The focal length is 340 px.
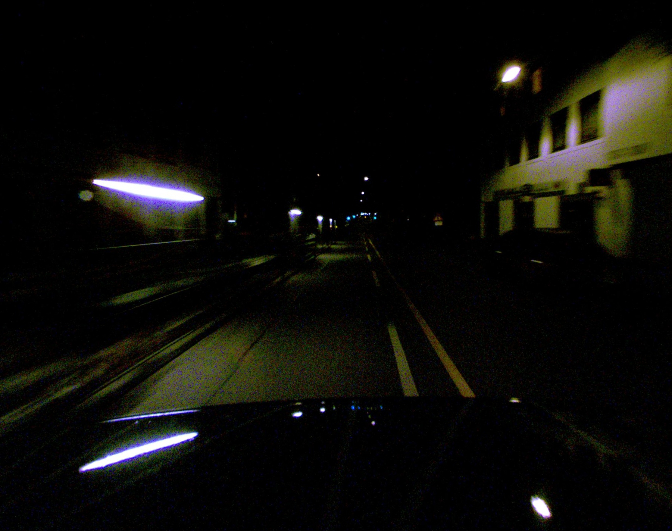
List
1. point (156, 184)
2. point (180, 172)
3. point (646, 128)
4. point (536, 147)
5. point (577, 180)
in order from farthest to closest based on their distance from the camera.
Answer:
point (180, 172)
point (156, 184)
point (536, 147)
point (577, 180)
point (646, 128)

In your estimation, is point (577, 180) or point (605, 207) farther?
point (577, 180)

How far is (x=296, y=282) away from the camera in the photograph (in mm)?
10375

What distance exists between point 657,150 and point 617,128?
64.4 inches

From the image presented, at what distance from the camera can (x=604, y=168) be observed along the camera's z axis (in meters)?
10.3

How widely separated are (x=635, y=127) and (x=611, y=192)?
2.29m

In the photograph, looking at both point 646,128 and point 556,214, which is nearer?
point 646,128

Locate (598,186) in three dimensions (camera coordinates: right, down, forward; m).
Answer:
(8.39, -2.51, 10.11)

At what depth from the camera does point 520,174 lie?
52.9 feet

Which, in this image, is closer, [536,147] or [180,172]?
[536,147]

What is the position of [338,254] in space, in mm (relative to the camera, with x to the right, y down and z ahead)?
(179, -702, 19237)

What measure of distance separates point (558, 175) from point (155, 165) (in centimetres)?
2133

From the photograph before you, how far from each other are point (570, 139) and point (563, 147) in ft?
5.38

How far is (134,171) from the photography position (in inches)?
737

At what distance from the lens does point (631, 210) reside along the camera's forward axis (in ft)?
31.1

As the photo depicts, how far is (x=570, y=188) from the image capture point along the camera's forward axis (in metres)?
12.2

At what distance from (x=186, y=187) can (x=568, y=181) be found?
74.9 ft

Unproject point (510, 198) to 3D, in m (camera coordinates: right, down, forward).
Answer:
(9.39, -3.61, 17.38)

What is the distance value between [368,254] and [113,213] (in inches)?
515

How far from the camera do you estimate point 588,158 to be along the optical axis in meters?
11.1

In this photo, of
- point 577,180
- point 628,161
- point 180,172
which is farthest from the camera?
point 180,172

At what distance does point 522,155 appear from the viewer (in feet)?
51.6

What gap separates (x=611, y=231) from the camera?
10.3 m
